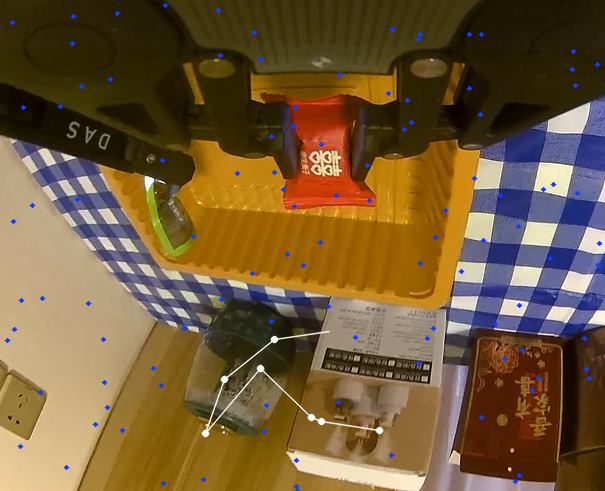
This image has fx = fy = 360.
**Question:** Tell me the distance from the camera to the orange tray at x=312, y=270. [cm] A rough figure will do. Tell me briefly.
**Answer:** 30cm or so.

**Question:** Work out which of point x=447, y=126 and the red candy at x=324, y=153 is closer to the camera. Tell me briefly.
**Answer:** Point x=447, y=126 is closer.

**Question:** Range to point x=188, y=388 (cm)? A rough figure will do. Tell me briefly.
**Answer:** 42cm.

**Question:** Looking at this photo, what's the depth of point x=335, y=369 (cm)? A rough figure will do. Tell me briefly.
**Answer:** Depth: 35cm.

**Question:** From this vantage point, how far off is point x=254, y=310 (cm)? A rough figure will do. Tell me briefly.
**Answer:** Estimated at 47cm.

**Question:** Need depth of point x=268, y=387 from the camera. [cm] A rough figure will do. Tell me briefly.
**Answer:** Maybe 42cm.

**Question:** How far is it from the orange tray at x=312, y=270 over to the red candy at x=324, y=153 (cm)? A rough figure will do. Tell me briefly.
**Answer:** Best guess: 17cm.

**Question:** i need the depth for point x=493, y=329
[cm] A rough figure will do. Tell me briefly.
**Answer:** Maybe 36cm.

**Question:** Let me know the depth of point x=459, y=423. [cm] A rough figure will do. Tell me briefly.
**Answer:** Point x=459, y=423 sits about 32cm away.

